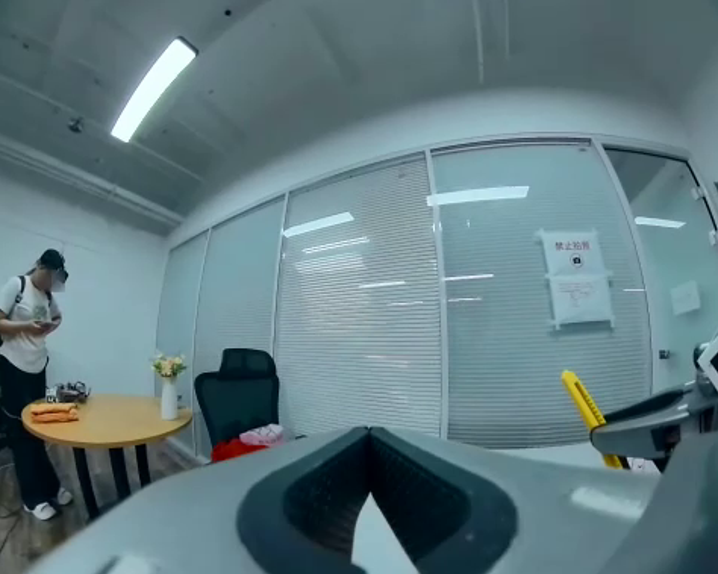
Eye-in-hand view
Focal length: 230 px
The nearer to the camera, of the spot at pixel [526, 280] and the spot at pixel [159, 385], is the spot at pixel [526, 280].
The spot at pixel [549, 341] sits 83.0cm from the camera.
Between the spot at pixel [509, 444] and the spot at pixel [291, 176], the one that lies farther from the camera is the spot at pixel [291, 176].
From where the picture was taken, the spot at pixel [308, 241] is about 151.2cm away.
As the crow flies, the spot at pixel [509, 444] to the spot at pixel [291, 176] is 226.1cm.
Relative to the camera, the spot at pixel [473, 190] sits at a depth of 115.4cm.
